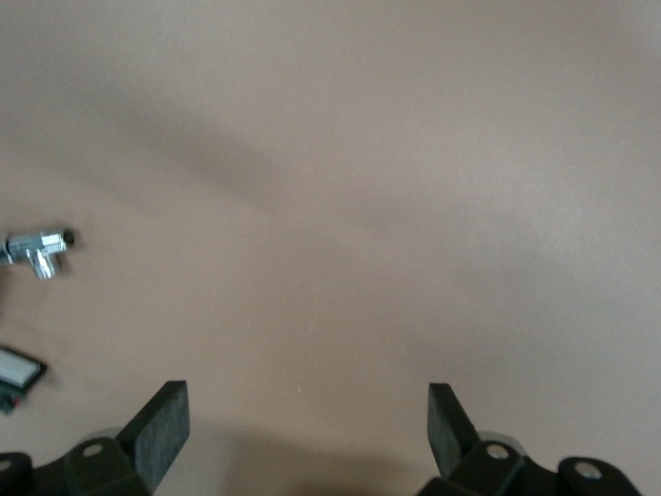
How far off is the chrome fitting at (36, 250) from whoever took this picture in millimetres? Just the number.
330

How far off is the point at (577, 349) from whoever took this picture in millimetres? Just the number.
389

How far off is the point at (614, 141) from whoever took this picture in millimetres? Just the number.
325

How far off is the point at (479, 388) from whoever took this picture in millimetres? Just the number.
402

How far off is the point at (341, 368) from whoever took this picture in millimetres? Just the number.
391

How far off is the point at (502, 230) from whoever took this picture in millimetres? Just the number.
349

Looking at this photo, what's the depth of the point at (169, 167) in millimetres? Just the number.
328

